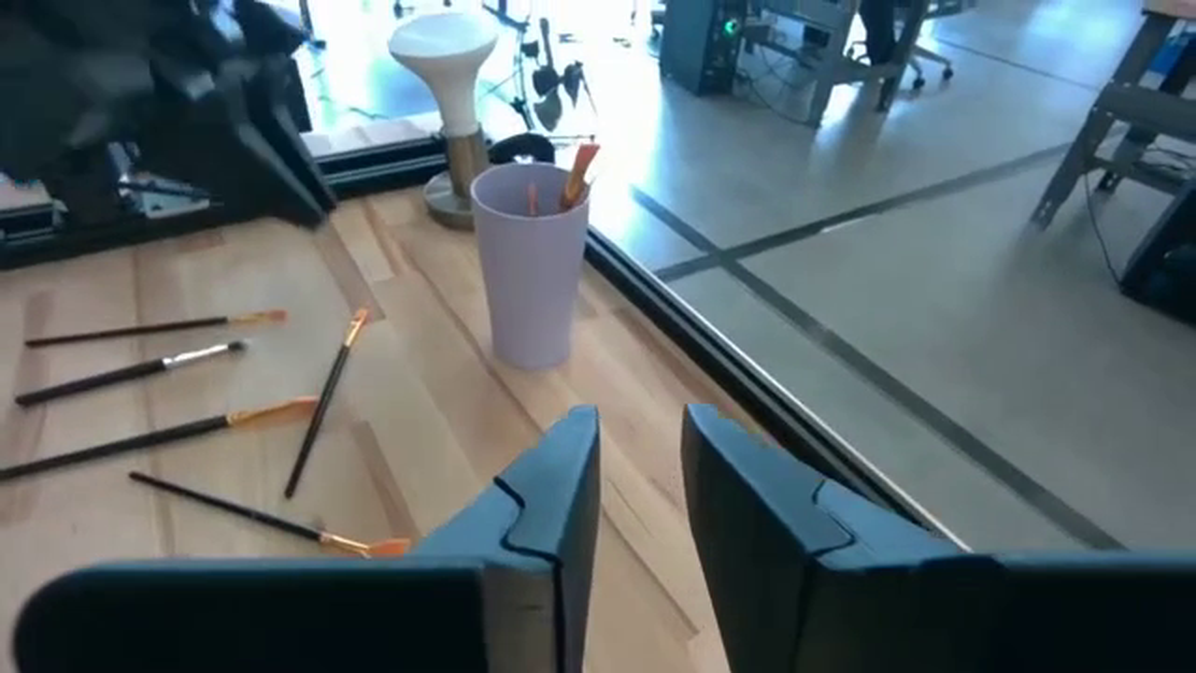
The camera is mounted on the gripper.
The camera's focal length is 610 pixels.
Edge to edge, the lilac plastic cup spans 6.3 centimetres.
Checking the lilac plastic cup against the thin orange-tipped brush at (x=264, y=316), the farther from the camera turns out to be the thin orange-tipped brush.
The object referred to as the lilac plastic cup is roughly 14.3 centimetres long.
